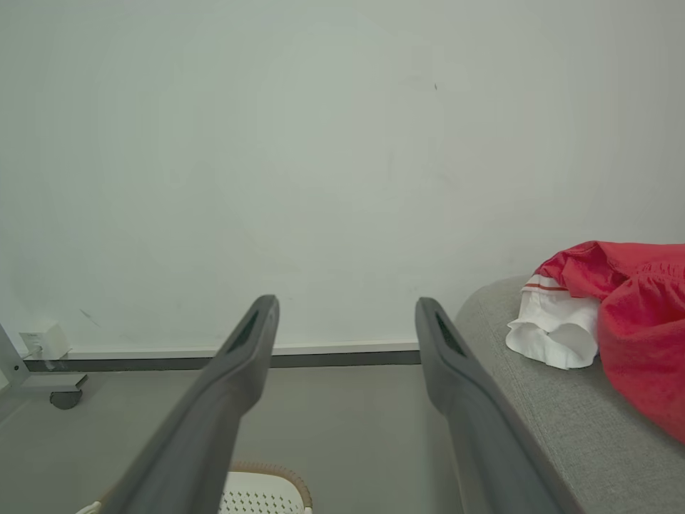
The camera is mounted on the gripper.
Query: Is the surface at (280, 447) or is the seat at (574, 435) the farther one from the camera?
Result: the surface at (280, 447)
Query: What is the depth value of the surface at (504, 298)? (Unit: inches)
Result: 17.2 inches
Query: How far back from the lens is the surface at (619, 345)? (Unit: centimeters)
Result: 24.0 centimeters
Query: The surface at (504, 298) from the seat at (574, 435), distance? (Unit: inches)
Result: 8.2 inches
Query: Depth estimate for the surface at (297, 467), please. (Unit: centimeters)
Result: 61.0 centimeters
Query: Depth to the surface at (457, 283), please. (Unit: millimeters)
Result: 735 millimeters
